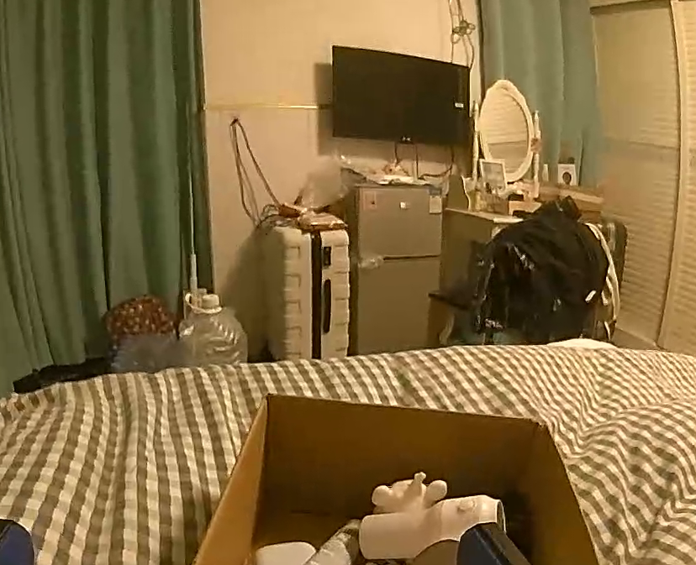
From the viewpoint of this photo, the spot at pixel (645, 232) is 264 cm away.
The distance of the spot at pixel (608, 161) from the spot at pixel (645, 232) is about 50 cm.
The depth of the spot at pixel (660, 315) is 256 cm.
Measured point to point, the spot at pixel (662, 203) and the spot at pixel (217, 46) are 241 cm apart.
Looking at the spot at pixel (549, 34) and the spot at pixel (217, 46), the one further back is the spot at pixel (549, 34).
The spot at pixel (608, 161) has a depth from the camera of 286 cm.
